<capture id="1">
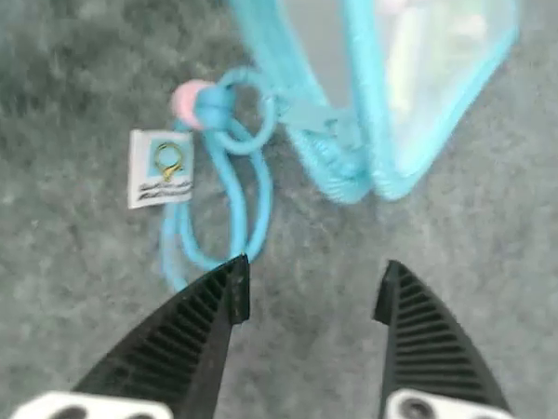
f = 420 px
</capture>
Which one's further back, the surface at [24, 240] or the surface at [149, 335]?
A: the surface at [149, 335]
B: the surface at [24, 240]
B
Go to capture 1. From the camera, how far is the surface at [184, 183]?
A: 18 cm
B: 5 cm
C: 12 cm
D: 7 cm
A
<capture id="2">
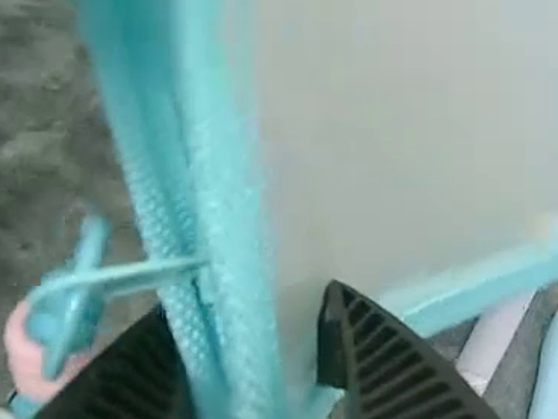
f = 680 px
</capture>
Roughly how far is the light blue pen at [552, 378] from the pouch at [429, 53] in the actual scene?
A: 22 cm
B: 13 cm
B
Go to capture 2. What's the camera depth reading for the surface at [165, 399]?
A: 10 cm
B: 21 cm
A
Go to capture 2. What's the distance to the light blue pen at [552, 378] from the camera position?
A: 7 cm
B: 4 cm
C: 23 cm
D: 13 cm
C
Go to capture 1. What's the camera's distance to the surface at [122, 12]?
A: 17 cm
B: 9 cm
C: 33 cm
A
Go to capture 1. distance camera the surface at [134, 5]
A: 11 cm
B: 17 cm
B
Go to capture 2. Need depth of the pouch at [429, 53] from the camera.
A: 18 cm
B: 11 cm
A
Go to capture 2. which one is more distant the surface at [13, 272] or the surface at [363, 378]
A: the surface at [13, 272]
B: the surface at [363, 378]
A
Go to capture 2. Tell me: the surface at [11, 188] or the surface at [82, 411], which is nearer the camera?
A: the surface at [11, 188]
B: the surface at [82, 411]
B
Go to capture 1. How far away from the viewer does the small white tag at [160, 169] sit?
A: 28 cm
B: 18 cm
B
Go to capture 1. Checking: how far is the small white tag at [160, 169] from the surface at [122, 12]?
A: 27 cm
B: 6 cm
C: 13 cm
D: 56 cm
B
